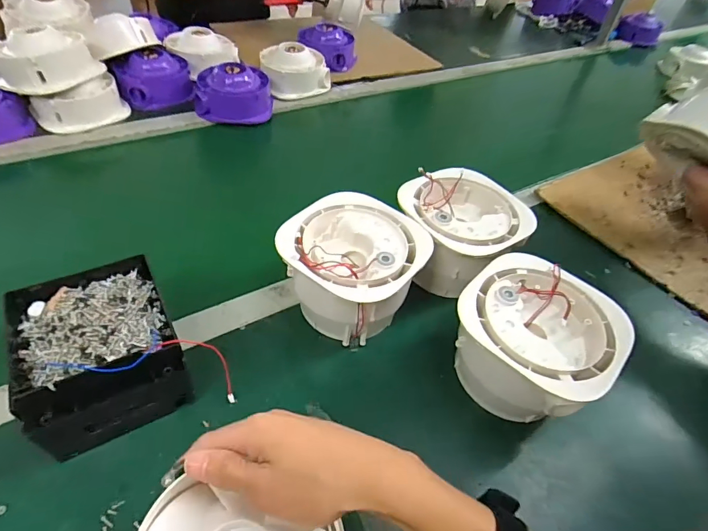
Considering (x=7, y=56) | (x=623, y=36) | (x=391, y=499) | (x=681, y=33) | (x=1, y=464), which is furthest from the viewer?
(x=681, y=33)

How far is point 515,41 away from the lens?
166.6 cm

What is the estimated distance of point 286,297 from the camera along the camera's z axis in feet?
1.603

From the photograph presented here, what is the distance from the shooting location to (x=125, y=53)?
73.2 cm

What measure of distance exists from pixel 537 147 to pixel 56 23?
5.405 feet

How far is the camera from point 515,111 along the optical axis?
1853mm

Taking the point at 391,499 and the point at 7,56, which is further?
the point at 7,56

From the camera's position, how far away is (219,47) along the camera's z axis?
0.854 m

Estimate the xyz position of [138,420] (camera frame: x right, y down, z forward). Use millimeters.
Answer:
(-183, 132, 355)

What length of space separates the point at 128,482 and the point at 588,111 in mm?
1771

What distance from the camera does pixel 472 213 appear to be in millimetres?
532

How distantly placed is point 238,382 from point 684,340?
0.529 metres

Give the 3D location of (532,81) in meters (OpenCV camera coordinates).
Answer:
(0.756, -0.779, 1.766)

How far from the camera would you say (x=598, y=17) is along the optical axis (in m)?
1.554

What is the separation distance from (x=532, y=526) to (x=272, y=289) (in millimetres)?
343

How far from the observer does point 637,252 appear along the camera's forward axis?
0.624 metres

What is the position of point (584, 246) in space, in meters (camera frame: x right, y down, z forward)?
(0.347, -0.028, 0.629)

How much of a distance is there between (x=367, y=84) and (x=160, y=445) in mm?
818

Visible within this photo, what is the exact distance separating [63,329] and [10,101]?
1.672 feet

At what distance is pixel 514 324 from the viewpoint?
1.234 ft

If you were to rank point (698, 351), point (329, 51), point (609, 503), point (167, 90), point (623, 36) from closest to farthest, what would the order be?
1. point (609, 503)
2. point (698, 351)
3. point (167, 90)
4. point (329, 51)
5. point (623, 36)

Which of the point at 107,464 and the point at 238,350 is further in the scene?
the point at 238,350

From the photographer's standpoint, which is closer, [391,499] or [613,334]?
[391,499]
